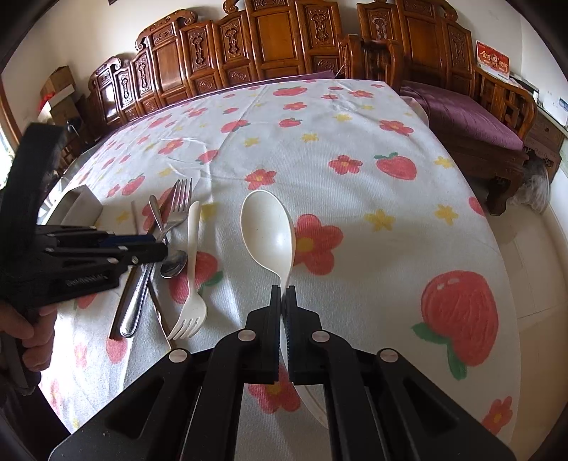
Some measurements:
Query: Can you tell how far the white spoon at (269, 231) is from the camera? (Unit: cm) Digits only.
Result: 15.5
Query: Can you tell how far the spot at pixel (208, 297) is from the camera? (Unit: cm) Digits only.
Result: 15.8
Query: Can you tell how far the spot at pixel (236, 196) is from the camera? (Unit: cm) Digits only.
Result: 22.0
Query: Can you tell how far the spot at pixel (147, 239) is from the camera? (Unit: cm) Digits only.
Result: 18.2
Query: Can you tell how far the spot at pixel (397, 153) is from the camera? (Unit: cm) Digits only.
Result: 22.6
